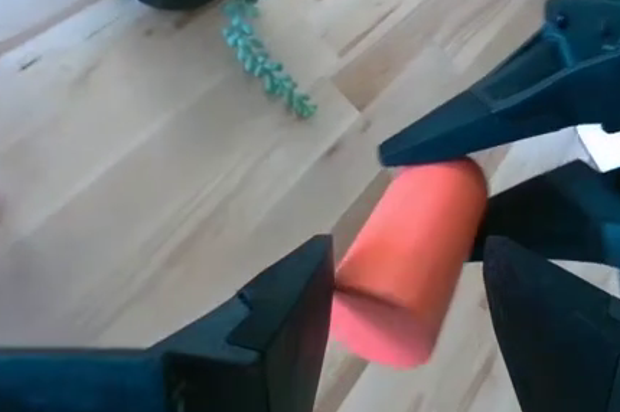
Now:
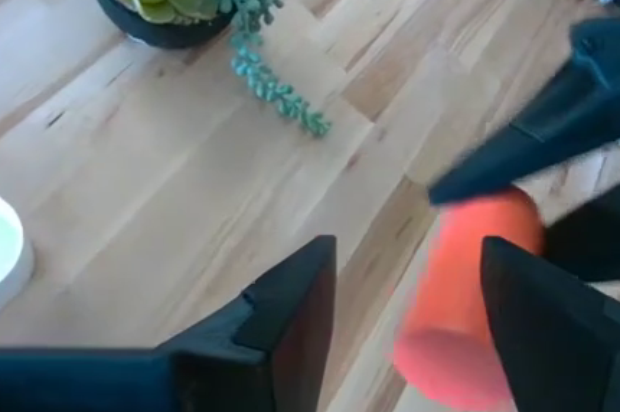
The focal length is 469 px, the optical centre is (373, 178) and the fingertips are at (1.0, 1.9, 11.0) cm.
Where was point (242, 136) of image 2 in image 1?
[224, 108]
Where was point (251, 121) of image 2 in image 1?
[236, 95]
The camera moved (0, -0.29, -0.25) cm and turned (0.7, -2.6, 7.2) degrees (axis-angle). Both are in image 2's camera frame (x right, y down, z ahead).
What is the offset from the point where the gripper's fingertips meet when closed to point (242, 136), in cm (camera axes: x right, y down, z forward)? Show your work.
Match in image 1: (224, 108)
Lens distortion: small
Without the rotation = (224, 108) rotated by (-0.7, 2.6, -7.2) degrees = (240, 132)
Disparity in y = 132 - 136 = -4 px, too small to triangulate
Depth by eye ≈ 34.4 cm
Right of the camera = (x - centre x) · depth / focal length = (242 - 373) · 34.4 / 469 = -9.6 cm
Down from the camera = (y - centre y) · depth / focal length = (136 - 178) · 34.4 / 469 = -3.1 cm
From the fingertips = (right, down, depth) - fingertips = (-9.6, -3.1, 34.4) - (1.0, 1.9, 11.0) = (-10.6, -5.0, 23.4) cm
Is that point where the fingertips would close? no
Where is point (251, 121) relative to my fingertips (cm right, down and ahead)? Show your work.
Match in image 1: (236, 95)
Lens distortion: small
Without the rotation = (236, 95) rotated by (-0.7, 2.6, -7.2) degrees = (250, 118)
Disparity in y = 118 - 121 = -3 px, too small to triangulate
Depth by eye ≈ 34.9 cm
Right of the camera = (x - centre x) · depth / focal length = (251 - 373) · 34.9 / 469 = -9.1 cm
Down from the camera = (y - centre y) · depth / focal length = (121 - 178) · 34.9 / 469 = -4.2 cm
From the fingertips = (right, down, depth) - fingertips = (-9.1, -4.2, 34.9) - (1.0, 1.9, 11.0) = (-10.1, -6.1, 23.9) cm
Is that point where the fingertips would close? no
